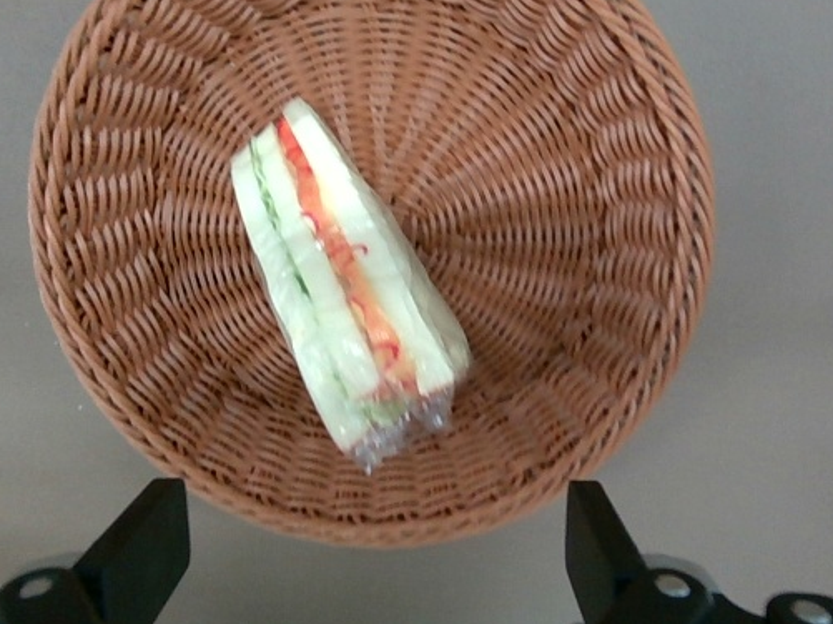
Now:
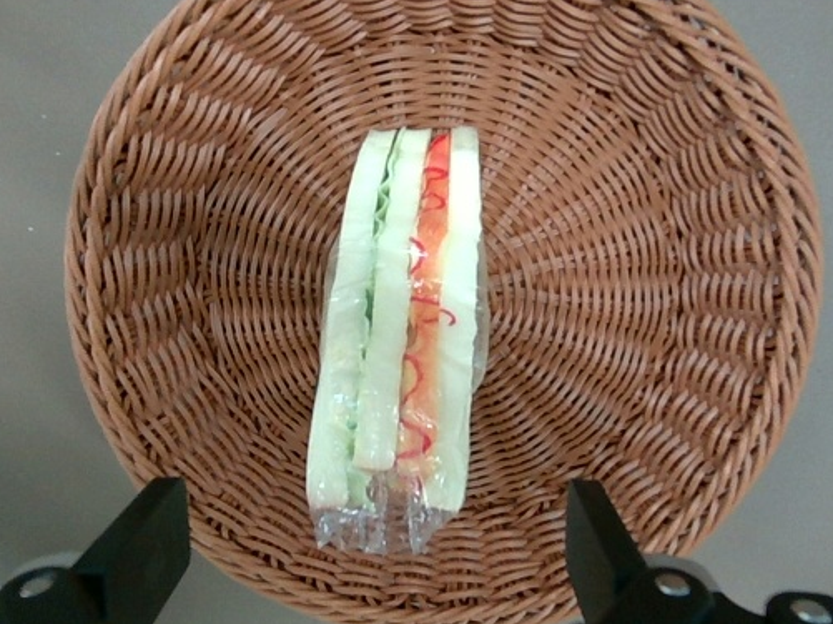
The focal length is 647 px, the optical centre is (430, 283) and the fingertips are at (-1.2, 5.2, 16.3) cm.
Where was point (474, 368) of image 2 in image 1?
[401, 272]
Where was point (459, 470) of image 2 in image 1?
[433, 351]
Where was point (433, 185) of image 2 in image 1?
[297, 163]
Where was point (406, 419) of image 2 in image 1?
[373, 344]
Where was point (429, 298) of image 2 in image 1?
[339, 246]
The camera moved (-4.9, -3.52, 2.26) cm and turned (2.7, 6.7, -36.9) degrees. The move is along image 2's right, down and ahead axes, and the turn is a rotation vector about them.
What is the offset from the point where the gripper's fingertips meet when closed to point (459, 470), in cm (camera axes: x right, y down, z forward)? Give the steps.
Same point in image 1: (433, 351)
Lens distortion: small
Corrected for the turn = (433, 351) rotated by (-2.7, -6.7, 36.9) degrees = (310, 345)
Parallax in x = 310 − 459 = -149 px
Pixels from centre = 310 − 430 = -120 px
Depth = (focal length × move right − pixels from centre × move ahead) ÷ parallax = (647 × (-4.9) − (-120) × 2.26) ÷ (-149) = (-3170.3 − (-271.2)) ÷ (-149) = -2899.1 ÷ (-149) = 19.5 cm
Right of the camera = (x − centre x) × depth ÷ focal length = (459 − 430) × 19.5 ÷ 647 = 0.9 cm
Down from the camera = (y − centre y) × depth ÷ focal length = (470 − 283) × 19.5 ÷ 647 = 5.6 cm
Offset = (right, down, depth) − fingertips = (0.9, 5.6, 19.5) − (-1.2, 5.2, 16.3) = (2.1, 0.4, 3.2) cm
Between the fingers? no
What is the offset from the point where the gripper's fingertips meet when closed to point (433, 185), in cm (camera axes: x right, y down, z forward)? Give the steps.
Same point in image 1: (297, 163)
Lens distortion: small
Corrected for the turn = (297, 163) rotated by (-2.7, -6.7, 36.9) degrees = (315, 110)
Parallax in x = 315 − 433 = -118 px
Pixels from centre = 315 − 430 = -115 px
Depth = (focal length × move right − pixels from centre × move ahead) ÷ parallax = (647 × (-4.9) − (-115) × 2.26) ÷ (-118) = (-3170.3 − (-259.9)) ÷ (-118) = -2910.4 ÷ (-118) = 24.7 cm
Right of the camera = (x − centre x) × depth ÷ focal length = (433 − 430) × 24.7 ÷ 647 = 0.1 cm
Down from the camera = (y − centre y) × depth ÷ focal length = (185 − 283) × 24.7 ÷ 647 = -3.7 cm
Offset = (right, down, depth) − fingertips = (0.1, -3.7, 24.7) − (-1.2, 5.2, 16.3) = (1.3, -8.9, 8.4) cm
Between the fingers? no
